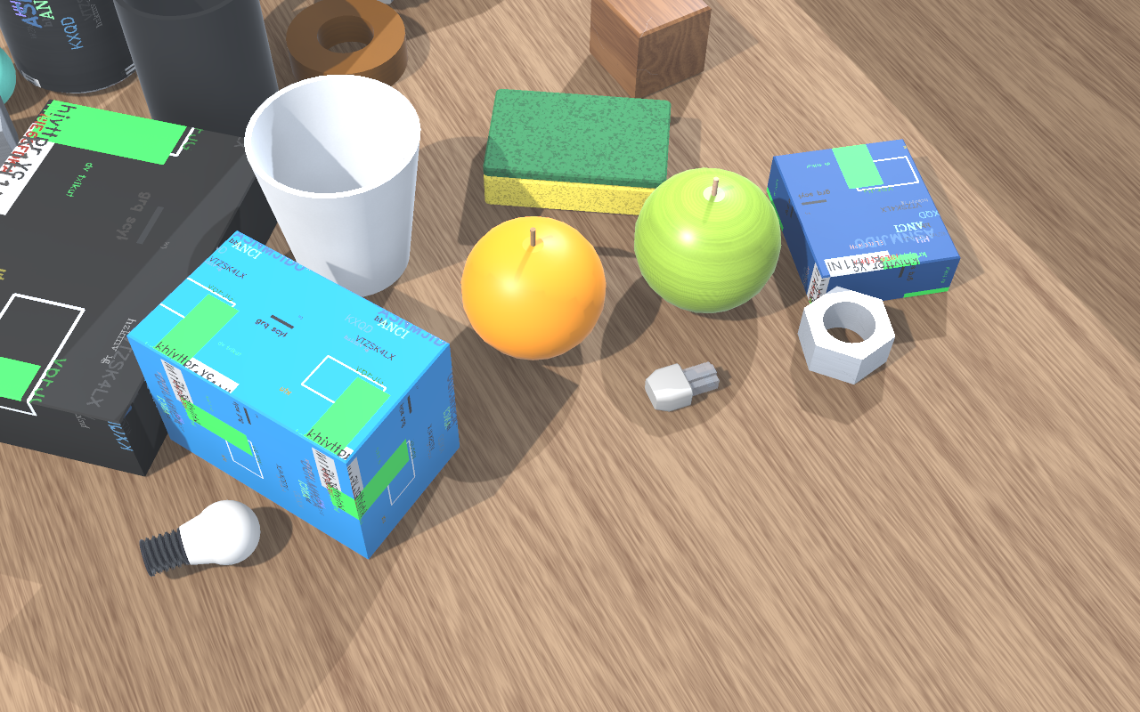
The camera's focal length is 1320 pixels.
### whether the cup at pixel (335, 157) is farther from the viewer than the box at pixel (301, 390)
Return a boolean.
true

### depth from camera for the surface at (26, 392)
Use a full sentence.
The image puts the surface at (26, 392) at a depth of 0.566 m.

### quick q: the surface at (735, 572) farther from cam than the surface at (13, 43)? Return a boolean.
false

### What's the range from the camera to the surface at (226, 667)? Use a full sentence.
From the viewpoint of this photo, the surface at (226, 667) is 0.541 m away.

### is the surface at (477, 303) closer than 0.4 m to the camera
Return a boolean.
false

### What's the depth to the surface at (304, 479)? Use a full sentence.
In camera coordinates, the surface at (304, 479) has a depth of 0.544 m.

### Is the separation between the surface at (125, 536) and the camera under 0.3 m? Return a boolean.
false

